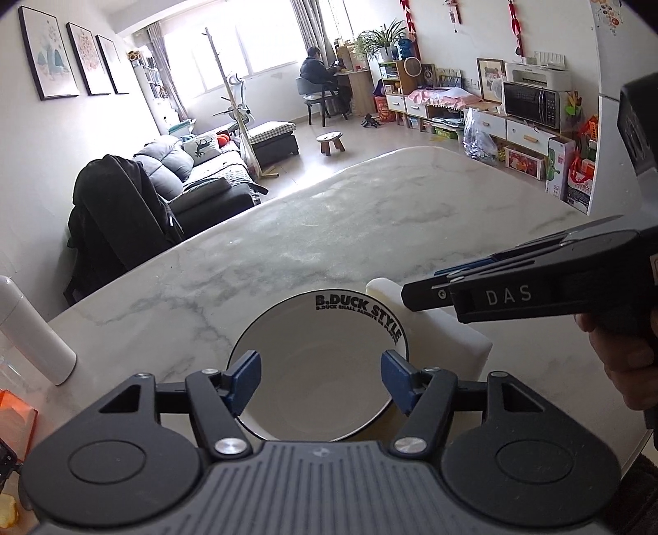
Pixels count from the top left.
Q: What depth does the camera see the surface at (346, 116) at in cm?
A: Roughly 397.0 cm
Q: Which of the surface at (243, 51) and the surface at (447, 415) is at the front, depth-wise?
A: The surface at (447, 415)
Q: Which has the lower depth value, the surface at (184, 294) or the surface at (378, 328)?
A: The surface at (378, 328)
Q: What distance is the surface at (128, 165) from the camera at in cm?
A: Roughly 90.2 cm
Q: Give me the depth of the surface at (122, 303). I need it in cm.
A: Roughly 42.3 cm
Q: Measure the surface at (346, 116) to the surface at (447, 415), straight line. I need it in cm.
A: Roughly 462.7 cm
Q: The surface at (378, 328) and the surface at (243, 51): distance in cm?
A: Roughly 505.5 cm
